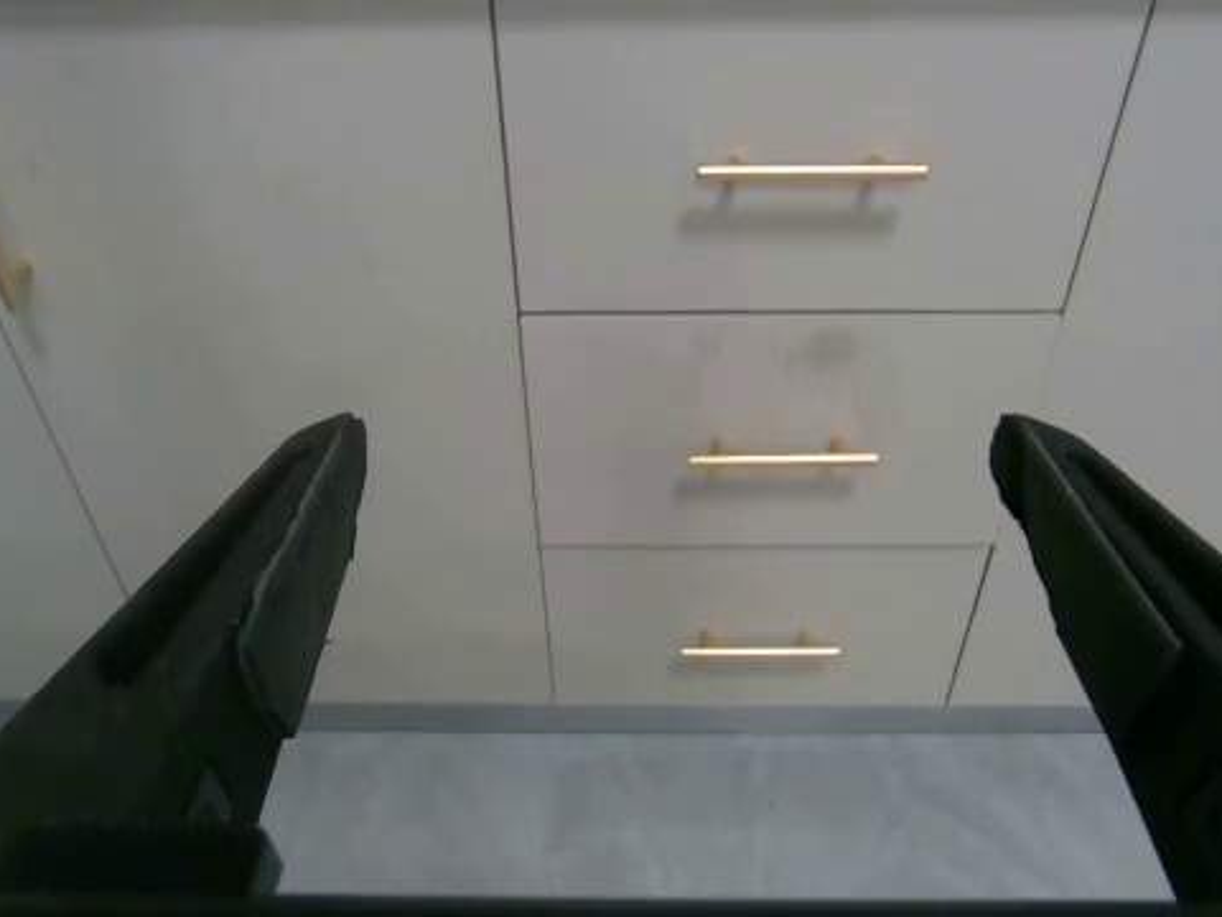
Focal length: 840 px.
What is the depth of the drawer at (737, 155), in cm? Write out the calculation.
Physical span ≈ 37.3 cm
Endpoints: (507, 155), (1103, 155)
Apparent span = 1103 - 507 = 596 px
Distance = focal length · physical span / apparent span = 840 · 37.3 / 596 = 52.6 cm
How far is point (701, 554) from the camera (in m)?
0.700
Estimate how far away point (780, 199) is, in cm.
53.8
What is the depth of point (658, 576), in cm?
71.4
